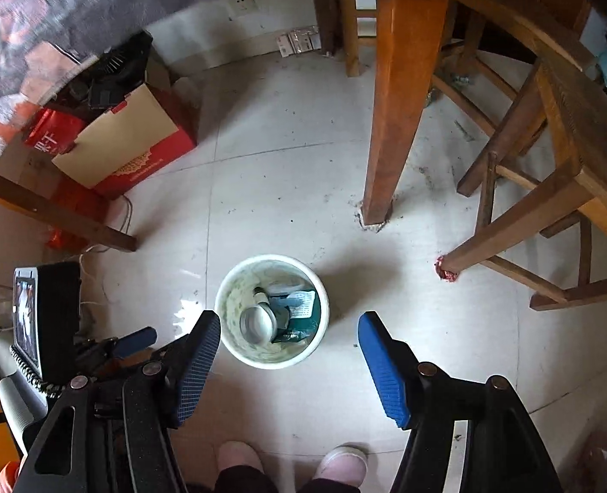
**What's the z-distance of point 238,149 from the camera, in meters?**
approx. 0.70 meters

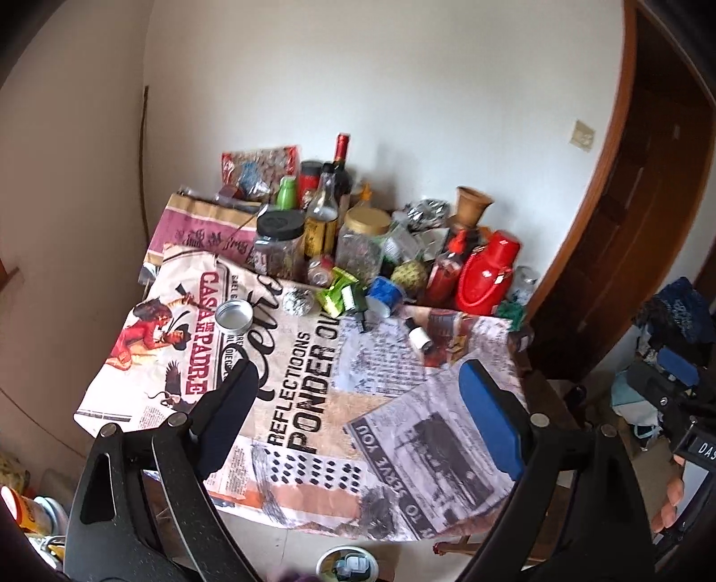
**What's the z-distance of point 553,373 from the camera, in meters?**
approx. 1.51 meters

